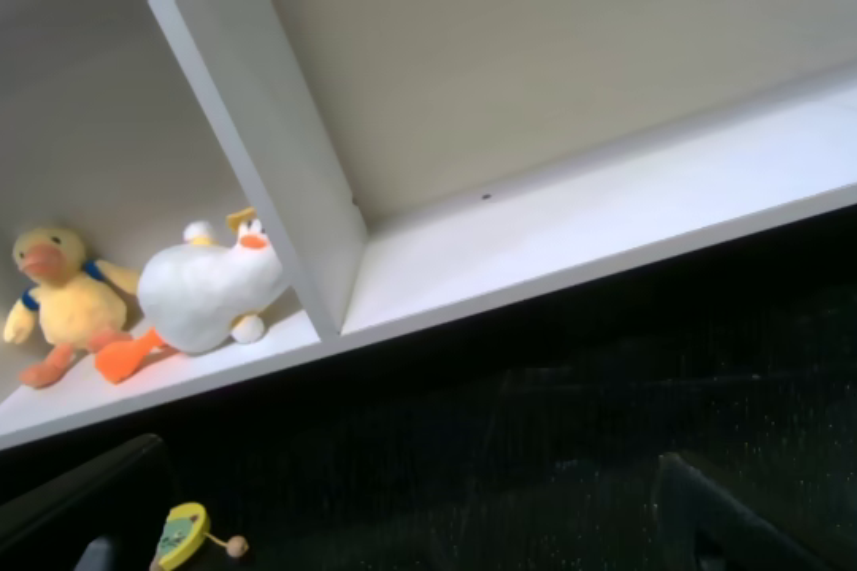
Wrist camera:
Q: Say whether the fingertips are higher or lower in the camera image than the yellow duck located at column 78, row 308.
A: lower
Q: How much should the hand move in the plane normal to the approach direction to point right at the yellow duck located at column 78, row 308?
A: left: 11.3 in, then down: 5.5 in
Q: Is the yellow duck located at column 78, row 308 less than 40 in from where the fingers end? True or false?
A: true
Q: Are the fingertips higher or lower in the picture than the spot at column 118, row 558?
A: higher
